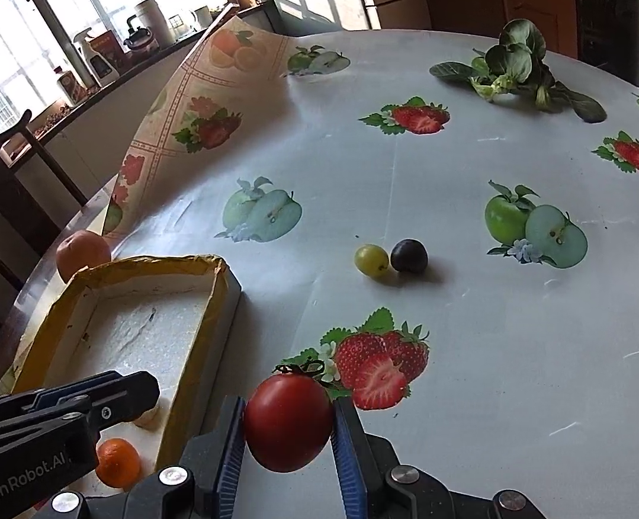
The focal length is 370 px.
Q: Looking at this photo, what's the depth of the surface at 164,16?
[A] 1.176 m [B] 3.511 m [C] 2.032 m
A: A
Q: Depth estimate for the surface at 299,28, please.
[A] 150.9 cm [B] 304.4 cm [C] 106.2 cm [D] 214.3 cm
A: A
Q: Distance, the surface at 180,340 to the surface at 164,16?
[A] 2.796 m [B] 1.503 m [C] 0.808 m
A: B
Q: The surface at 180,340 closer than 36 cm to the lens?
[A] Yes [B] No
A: A
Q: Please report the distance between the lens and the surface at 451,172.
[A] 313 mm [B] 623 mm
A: A
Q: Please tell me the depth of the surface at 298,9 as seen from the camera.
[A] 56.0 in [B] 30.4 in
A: A
